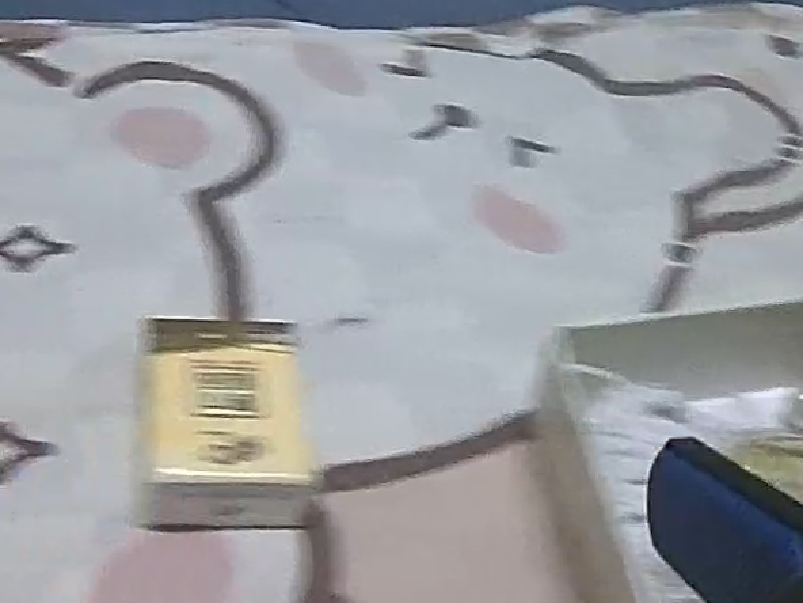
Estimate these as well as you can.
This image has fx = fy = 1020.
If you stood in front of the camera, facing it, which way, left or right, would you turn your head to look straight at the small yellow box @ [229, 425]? Right
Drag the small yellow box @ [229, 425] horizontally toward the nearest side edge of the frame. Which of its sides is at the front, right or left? Left
